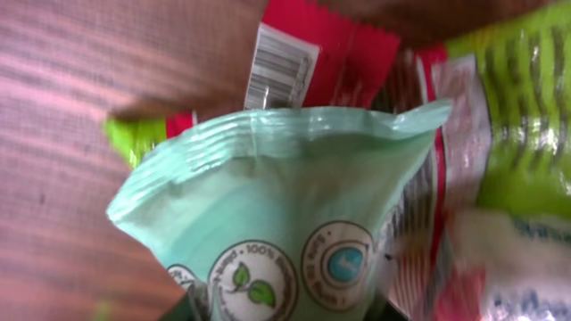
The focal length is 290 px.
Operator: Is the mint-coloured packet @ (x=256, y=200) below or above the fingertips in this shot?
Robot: above
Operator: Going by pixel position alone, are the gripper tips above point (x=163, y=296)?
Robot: yes
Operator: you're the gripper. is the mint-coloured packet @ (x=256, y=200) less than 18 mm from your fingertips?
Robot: no
